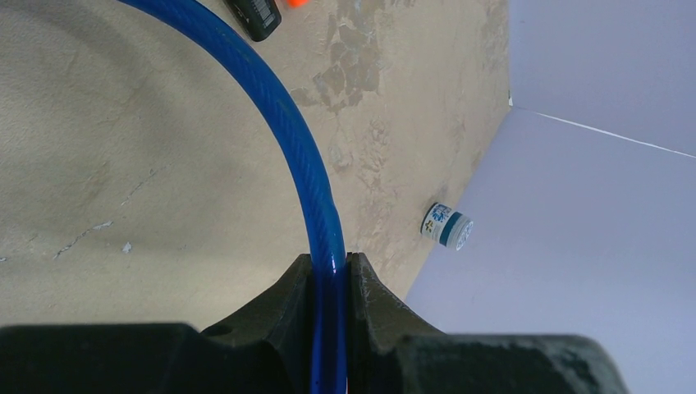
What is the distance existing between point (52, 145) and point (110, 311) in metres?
0.11

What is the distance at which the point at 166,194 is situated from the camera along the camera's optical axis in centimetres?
21.0

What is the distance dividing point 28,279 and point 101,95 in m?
0.10

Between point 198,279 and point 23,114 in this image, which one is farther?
point 198,279

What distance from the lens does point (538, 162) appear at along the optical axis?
762mm

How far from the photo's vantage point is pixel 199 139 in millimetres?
212

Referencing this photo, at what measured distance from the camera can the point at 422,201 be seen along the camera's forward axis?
581 mm

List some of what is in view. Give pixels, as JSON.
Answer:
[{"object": "blue cable lock", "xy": [320, 205]}]

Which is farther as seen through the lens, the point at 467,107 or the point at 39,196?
the point at 467,107

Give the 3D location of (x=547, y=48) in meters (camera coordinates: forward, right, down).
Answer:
(0.595, 0.330, -0.259)

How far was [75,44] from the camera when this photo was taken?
5.80 inches

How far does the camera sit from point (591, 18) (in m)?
0.50

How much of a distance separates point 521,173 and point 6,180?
0.81 meters

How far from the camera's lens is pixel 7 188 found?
150mm

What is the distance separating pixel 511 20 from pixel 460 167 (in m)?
0.26

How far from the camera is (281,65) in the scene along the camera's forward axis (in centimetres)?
23.7

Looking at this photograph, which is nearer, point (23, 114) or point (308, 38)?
point (23, 114)

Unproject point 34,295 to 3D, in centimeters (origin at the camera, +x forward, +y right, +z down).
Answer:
(17.6, -16.1, 4.8)
